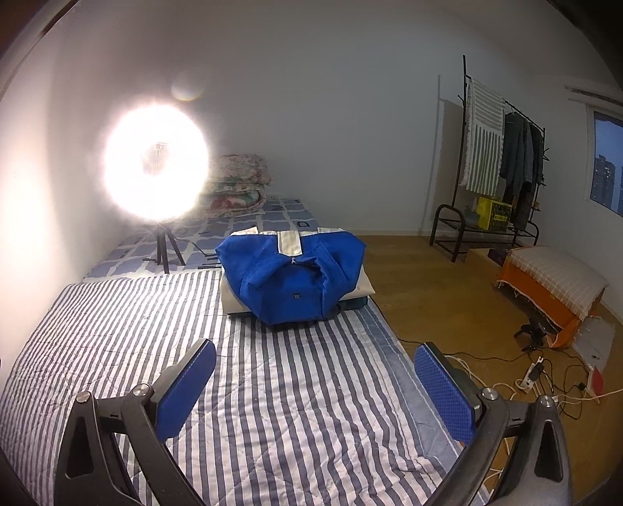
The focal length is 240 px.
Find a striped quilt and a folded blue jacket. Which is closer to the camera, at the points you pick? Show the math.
Striped quilt: pixel (273, 409), depth ≈ 33.6 cm
Folded blue jacket: pixel (290, 278), depth ≈ 46.3 cm
Depths: 33.6 < 46.3
Closer: striped quilt
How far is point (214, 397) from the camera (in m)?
0.34
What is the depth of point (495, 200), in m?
1.68
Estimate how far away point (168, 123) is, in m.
0.49
